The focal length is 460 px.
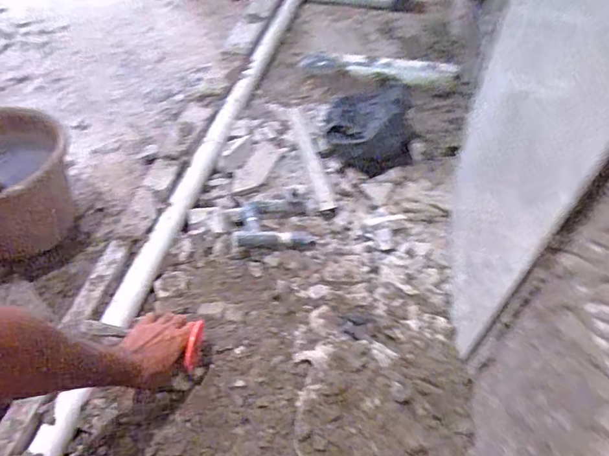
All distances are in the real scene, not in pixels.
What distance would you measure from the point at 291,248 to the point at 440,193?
0.371 m

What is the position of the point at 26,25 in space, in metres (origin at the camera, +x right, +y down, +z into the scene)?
(-1.053, -0.766, 1.748)

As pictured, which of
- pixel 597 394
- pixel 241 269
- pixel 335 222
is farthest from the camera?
pixel 335 222

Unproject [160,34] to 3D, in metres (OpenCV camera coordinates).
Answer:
(-0.537, -0.721, 1.722)

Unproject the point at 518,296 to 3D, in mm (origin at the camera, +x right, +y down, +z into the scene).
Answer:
(253, 82, 547)

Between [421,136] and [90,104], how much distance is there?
3.070ft

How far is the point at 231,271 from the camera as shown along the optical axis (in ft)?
2.979

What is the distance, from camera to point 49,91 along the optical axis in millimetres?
1343

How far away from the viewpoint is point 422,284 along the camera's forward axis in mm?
908

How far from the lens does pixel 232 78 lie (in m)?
1.348

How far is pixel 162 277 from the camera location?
880mm

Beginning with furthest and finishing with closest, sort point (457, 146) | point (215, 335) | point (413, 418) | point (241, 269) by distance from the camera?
point (457, 146) → point (241, 269) → point (215, 335) → point (413, 418)

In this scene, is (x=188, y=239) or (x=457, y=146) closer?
(x=188, y=239)

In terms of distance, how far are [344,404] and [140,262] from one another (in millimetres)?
478

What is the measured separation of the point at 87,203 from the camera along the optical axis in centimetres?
106.2

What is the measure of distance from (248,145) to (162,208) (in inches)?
11.49

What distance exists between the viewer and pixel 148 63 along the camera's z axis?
1526mm

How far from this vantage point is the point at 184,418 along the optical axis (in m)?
0.709

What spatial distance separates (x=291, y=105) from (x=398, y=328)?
0.744 meters

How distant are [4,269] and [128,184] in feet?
1.005

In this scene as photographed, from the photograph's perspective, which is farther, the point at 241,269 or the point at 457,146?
the point at 457,146

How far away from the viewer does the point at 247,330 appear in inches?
31.96

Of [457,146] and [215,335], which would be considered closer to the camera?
[215,335]
